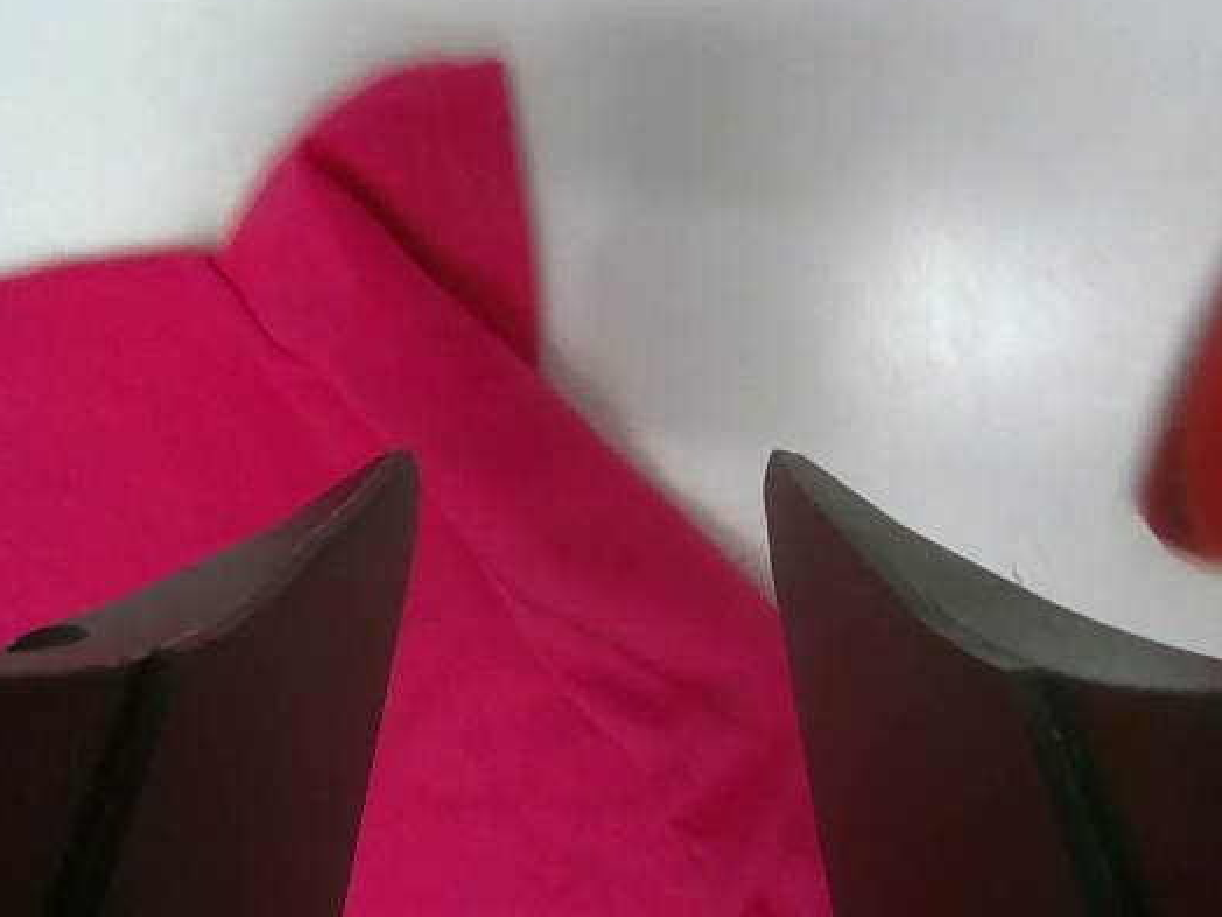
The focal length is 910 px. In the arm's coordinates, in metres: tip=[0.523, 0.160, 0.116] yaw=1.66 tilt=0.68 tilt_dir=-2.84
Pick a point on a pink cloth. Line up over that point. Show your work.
Pink cloth: at (68, 432)
Going straight down, the gripper lands at: (647, 359)
Error right in the picture ≈ -0.178 m
Error up in the picture ≈ -0.029 m
Picture right, in the arm's axes = (cos(yaw), sin(yaw)) = (cos(1.66), sin(1.66)) = (-0.089, 0.996)
Picture up, in the arm's axes = (-sin(yaw), cos(yaw)) = (-0.996, -0.089)
Move = error right × picture right + error up × picture up = -0.178 × (-0.089, 0.996) + (-0.029) × (-0.996, -0.089) = (0.045, -0.175) m
Target = tip + move = (0.523, 0.160) + (0.045, -0.175) = (0.568, -0.015) m
Distance to move = √(0.045² + (-0.175)²) = 0.181 m
Lined up already (within 0.02 m)? 0.181 ≥ 0.02, so no
